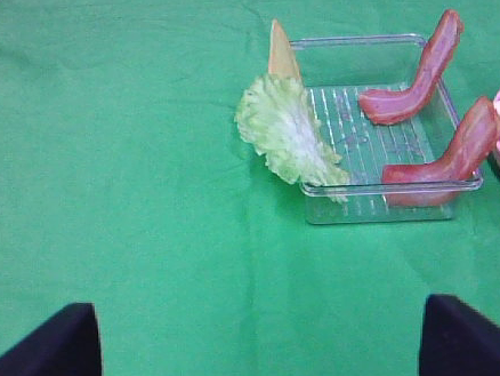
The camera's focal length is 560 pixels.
The sideways correction needed to align the end effector with the lettuce at x=275, y=118 is 1.9 cm to the right.
Taken left-right from the claw, the bacon at x=387, y=106 is located 12.9 cm to the right.
Moving straight along its axis, the tool tip reaches the level of the lettuce at x=275, y=118 after 32.6 cm.
